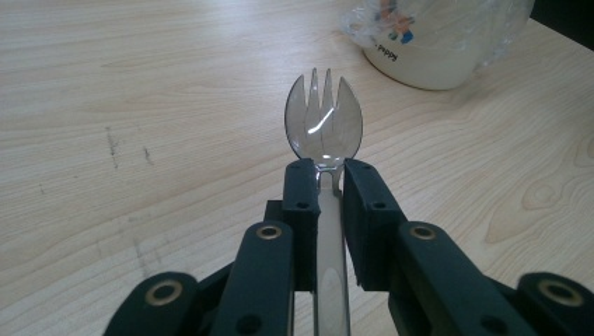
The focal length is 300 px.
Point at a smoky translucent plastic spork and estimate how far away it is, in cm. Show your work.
Pixel: (324, 128)
Edge pixels: (286, 103), (360, 144)
Span in the image = √((360 − 286)² + (144 − 103)²) = 85 px
True span ≈ 3.9 cm
Depth = focal length × true span ÷ span in the image = 300 × 3.9 ÷ 85 = 13.8 cm
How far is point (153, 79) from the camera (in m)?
0.266
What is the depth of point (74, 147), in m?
0.208
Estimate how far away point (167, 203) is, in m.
0.193
